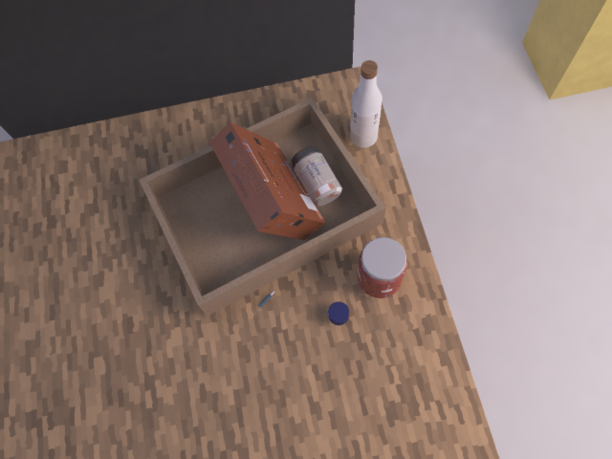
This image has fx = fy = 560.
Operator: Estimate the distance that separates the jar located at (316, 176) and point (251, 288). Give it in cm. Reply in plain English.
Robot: It comes to 25.4 cm.
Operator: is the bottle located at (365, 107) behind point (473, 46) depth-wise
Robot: No
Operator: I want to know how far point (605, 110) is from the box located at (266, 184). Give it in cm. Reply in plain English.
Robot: Close to 156.8 cm.
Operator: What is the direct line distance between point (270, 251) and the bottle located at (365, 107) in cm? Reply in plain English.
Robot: Approximately 34.4 cm.
